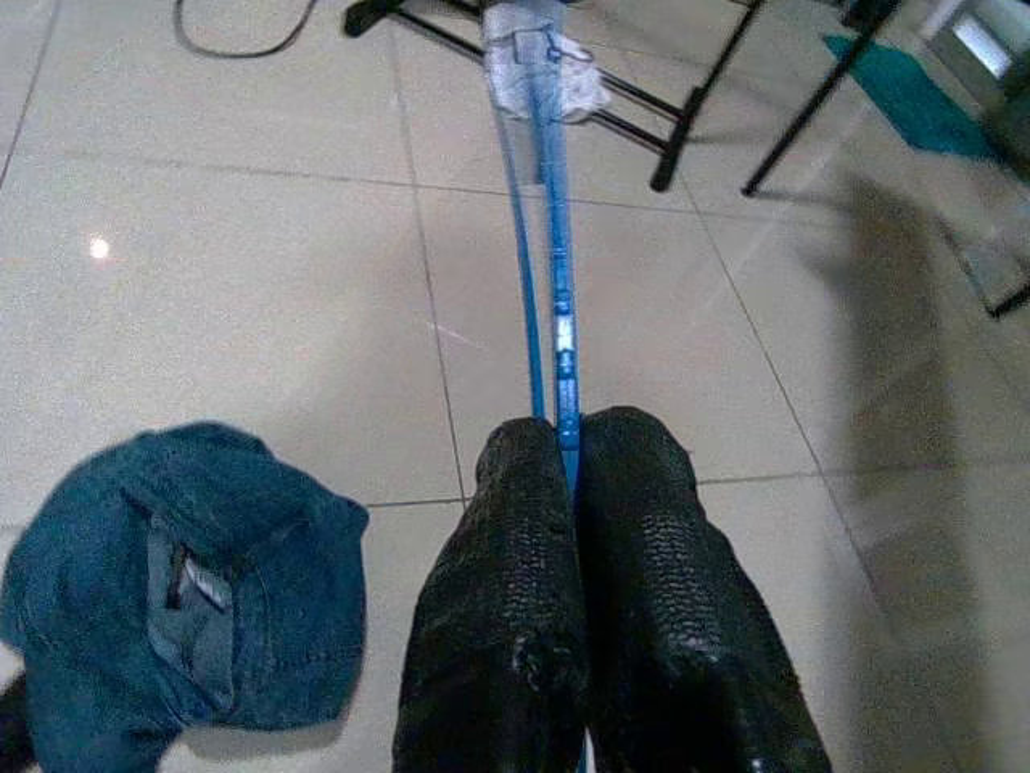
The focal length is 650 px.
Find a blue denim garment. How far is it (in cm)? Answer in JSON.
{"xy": [184, 580], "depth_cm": 61.6}
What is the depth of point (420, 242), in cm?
95.6
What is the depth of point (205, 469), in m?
0.66
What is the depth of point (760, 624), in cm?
5.9
